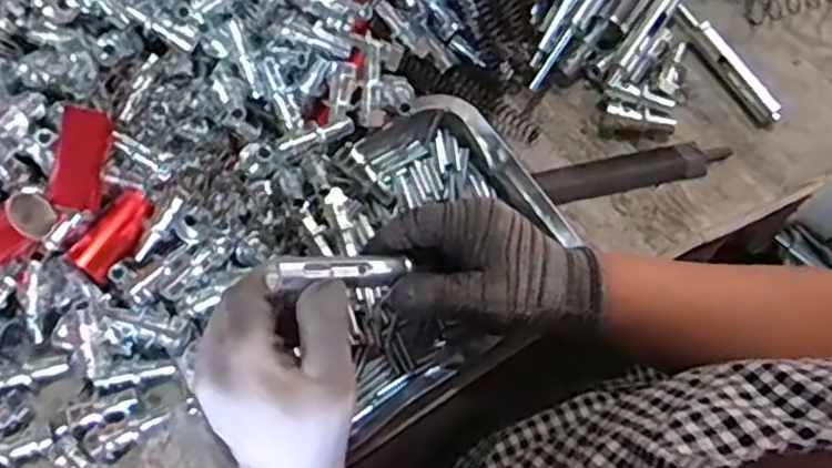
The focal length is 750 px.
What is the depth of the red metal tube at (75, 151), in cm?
45.3
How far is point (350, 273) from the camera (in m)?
0.40
